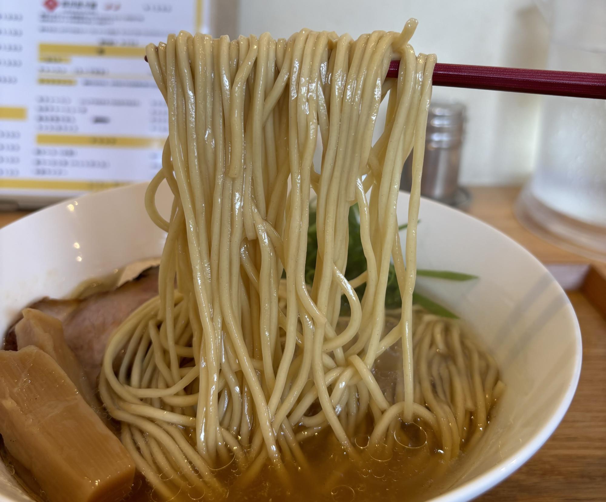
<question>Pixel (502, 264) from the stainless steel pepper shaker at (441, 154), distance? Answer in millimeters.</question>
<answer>The distance is about 151 millimeters.</answer>
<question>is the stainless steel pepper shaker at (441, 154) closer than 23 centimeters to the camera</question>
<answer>no</answer>
